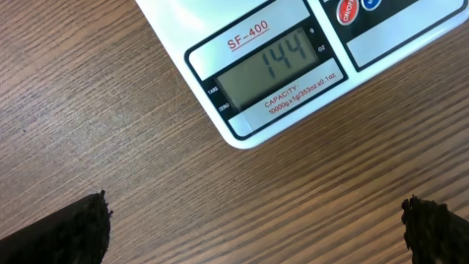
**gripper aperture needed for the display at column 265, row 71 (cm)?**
2.0

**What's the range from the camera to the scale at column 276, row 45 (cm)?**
16.3

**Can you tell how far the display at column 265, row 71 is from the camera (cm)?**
16.5

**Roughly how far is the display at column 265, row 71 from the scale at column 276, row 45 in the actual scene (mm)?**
14

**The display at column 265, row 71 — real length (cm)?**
5.0

